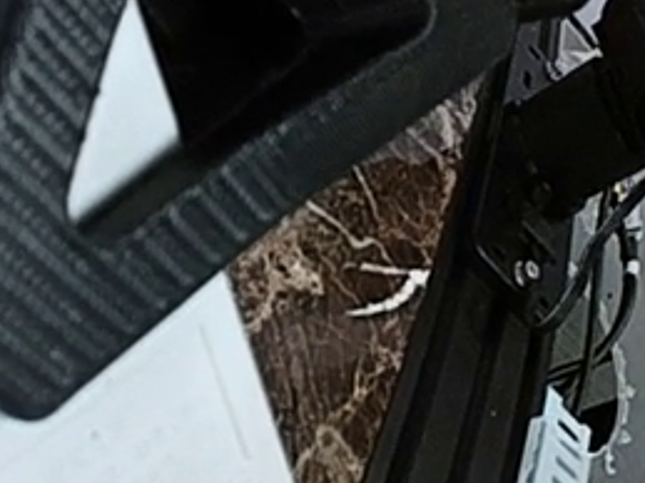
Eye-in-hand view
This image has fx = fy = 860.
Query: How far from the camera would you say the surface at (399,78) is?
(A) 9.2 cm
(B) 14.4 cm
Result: (A)
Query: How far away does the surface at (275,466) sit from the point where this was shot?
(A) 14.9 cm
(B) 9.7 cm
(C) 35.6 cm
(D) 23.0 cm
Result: (B)
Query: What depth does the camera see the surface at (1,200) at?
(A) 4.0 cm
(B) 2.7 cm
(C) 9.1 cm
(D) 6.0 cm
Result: (D)
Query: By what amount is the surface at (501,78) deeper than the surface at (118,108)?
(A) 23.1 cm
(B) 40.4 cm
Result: (B)
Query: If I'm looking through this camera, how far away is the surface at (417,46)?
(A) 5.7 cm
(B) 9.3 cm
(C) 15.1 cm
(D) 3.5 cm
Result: (B)
